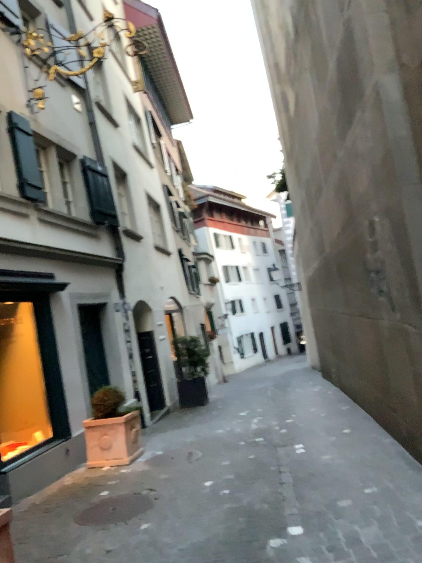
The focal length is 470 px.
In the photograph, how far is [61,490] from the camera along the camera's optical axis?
4879 millimetres

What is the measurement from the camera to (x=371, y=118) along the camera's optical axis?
3.37 m

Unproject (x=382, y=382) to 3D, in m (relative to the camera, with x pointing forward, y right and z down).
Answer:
(4.58, 1.68, 1.04)

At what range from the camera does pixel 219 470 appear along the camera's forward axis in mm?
4641

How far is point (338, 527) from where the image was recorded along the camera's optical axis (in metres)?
2.98

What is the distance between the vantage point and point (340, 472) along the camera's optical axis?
157 inches

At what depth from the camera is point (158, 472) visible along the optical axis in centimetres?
495

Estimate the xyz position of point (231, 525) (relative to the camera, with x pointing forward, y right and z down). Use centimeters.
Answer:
(330, 15, 175)

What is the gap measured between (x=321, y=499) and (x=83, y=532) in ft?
5.97

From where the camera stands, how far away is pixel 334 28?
13.9 ft

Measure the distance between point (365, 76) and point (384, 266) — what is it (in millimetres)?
1437

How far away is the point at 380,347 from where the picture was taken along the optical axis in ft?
14.9

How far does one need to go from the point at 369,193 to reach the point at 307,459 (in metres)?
2.56

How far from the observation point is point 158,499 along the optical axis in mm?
4113

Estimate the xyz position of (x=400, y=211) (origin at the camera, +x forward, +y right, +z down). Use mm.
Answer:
(3117, 1256, -425)
